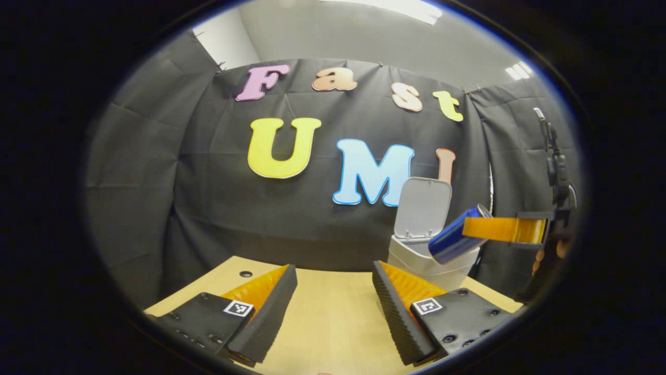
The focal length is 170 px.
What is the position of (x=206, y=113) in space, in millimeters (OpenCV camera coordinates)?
(-794, -559, 708)

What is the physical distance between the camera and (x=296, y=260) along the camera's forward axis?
0.74 metres

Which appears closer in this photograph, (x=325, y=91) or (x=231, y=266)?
(x=231, y=266)

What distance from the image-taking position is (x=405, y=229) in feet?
1.62

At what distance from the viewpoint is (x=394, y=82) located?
0.83 m

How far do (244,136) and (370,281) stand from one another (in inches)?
39.79

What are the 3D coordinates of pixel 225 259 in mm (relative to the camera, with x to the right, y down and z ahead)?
(-594, 417, 705)

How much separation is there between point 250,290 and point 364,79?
117.1cm

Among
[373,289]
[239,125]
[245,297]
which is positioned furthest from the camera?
[239,125]

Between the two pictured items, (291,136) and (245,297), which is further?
(291,136)

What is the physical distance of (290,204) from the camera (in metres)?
0.74

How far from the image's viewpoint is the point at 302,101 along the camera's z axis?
2.528 ft

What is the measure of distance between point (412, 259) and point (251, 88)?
122.2cm

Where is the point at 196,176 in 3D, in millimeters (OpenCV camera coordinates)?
(-754, -100, 688)

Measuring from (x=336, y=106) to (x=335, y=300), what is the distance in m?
1.01

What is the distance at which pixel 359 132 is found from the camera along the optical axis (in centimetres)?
78.3

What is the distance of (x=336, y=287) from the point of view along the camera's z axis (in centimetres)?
57.5

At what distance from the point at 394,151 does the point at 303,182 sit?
48.1 cm

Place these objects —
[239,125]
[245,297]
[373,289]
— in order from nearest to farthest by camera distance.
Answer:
1. [245,297]
2. [373,289]
3. [239,125]

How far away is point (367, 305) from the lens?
0.45m

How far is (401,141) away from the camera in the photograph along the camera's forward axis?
79.7cm

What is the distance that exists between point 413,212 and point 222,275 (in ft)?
2.60

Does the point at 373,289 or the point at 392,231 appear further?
the point at 392,231
